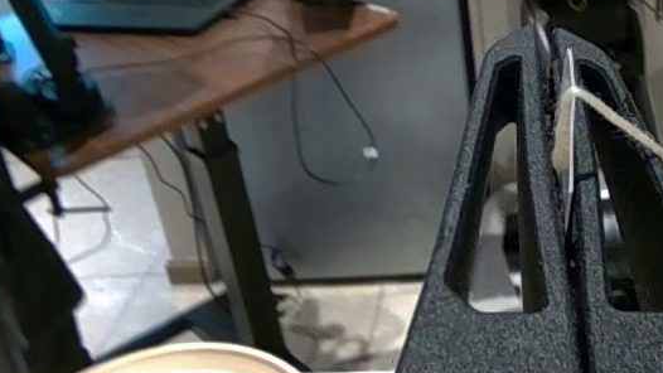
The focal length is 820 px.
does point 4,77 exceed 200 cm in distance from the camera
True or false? False.
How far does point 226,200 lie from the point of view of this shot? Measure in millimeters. 1385 mm.
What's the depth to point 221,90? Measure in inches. 40.7 in.
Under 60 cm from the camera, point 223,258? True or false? False.
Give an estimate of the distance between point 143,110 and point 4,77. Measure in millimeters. 226 mm.
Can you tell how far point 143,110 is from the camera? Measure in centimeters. 102.3 cm.
